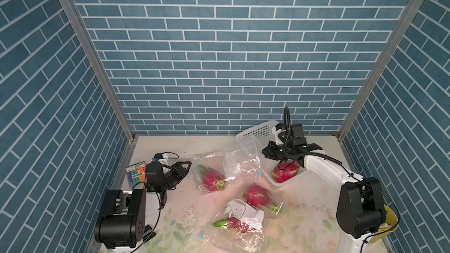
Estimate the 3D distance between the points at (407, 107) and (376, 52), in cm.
27.6
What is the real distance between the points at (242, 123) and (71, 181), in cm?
80.6
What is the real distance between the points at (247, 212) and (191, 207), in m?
0.258
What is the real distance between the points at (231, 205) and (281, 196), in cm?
25.6
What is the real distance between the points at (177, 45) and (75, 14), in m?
0.356
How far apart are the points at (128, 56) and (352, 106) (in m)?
1.082
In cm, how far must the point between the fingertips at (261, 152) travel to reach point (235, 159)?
13.8
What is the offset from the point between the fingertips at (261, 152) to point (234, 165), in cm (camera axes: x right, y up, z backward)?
-11.8, -6.1, -5.7
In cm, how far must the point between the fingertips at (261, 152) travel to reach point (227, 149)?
16.3
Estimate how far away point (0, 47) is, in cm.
54.7
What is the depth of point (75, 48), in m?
0.827
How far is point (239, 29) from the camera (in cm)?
83.8
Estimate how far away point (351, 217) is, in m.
0.516
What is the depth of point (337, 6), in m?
0.786
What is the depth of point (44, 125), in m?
0.676
